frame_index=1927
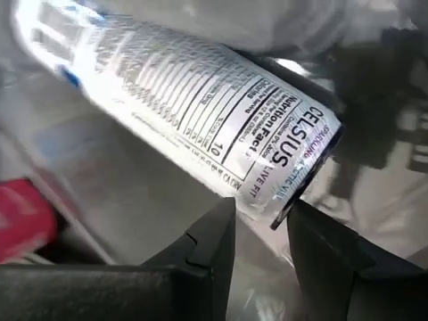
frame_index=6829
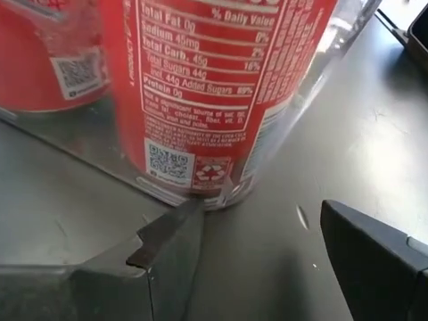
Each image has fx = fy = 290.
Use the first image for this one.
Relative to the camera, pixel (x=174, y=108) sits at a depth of 11 centimetres.
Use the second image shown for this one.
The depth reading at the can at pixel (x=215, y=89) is 7 centimetres.
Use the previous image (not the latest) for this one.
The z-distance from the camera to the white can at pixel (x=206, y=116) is 11 centimetres.
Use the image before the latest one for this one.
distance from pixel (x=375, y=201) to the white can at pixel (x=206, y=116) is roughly 11 centimetres
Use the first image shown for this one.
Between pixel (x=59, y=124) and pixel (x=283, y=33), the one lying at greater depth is pixel (x=59, y=124).
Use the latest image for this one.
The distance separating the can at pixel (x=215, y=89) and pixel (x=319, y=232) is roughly 9 centimetres.
